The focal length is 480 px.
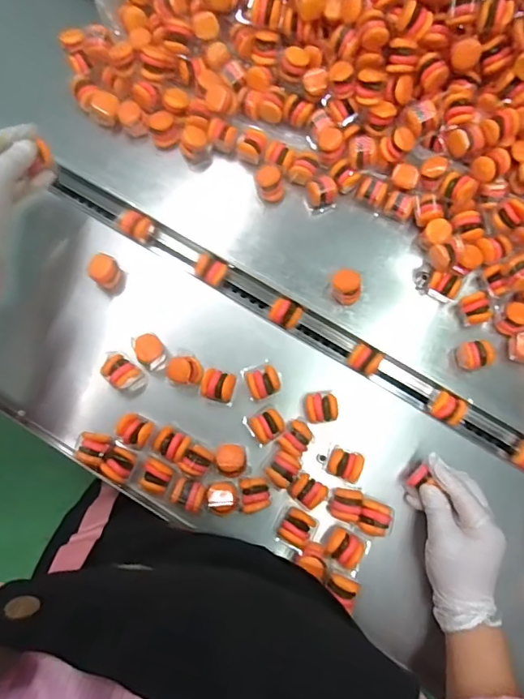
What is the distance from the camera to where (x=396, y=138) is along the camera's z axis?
51.1 cm

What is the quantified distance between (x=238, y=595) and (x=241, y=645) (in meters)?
0.041

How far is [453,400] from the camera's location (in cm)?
51.0

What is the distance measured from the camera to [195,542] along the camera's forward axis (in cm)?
41.4

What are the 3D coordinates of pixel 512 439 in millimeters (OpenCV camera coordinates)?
(278, 101, 530)

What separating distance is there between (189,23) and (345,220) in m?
0.292

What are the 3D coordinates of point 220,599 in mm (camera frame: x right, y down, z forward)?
(-25, 150, 286)

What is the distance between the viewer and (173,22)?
1.815ft

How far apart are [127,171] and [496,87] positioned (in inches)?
16.12

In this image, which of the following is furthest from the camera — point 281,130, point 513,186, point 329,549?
point 281,130

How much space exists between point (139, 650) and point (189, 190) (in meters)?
0.469

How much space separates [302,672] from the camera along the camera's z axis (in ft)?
0.825

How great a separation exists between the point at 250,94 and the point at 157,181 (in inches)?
5.83

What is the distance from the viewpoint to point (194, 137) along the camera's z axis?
54.7 cm

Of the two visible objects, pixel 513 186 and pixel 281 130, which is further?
pixel 281 130

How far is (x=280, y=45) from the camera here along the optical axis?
0.542 meters

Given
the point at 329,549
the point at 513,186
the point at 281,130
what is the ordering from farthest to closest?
1. the point at 281,130
2. the point at 513,186
3. the point at 329,549

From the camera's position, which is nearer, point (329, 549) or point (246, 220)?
point (329, 549)

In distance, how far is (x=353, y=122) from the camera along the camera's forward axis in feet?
1.775

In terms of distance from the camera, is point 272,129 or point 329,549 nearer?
point 329,549

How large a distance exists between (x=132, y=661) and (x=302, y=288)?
394 mm

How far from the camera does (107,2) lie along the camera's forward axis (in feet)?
1.778

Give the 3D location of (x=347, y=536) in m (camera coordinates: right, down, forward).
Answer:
(0.083, 0.182, 0.465)
